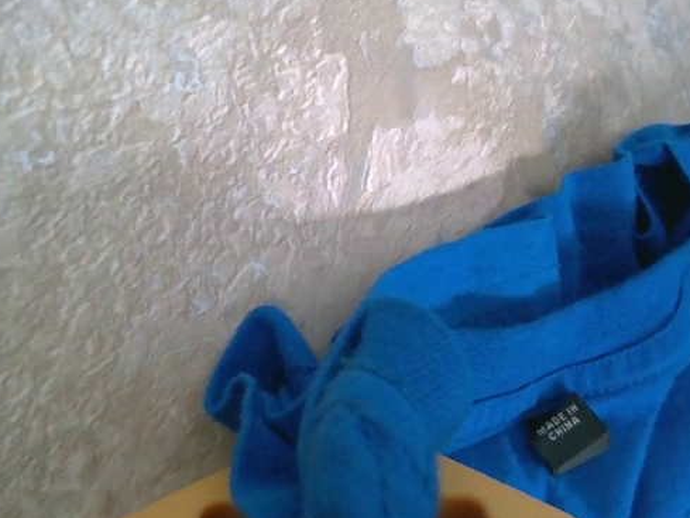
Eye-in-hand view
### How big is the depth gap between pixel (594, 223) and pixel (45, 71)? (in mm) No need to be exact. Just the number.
59

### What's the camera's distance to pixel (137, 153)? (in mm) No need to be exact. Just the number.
83

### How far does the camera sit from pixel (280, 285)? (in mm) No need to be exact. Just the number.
97

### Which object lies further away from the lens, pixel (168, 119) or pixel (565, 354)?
pixel (565, 354)

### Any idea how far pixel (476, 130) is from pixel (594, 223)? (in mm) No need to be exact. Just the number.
37

